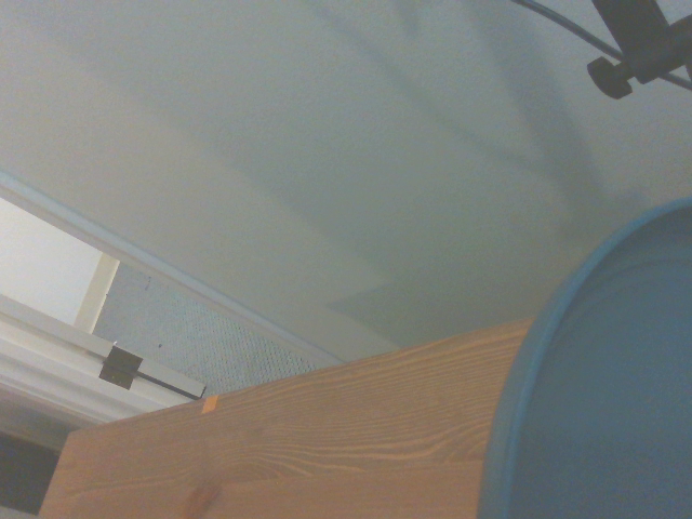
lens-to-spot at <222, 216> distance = 86.9 cm
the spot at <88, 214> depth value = 91.0 cm
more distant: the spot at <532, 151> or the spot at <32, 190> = the spot at <32, 190>
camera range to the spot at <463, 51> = 59.6 cm
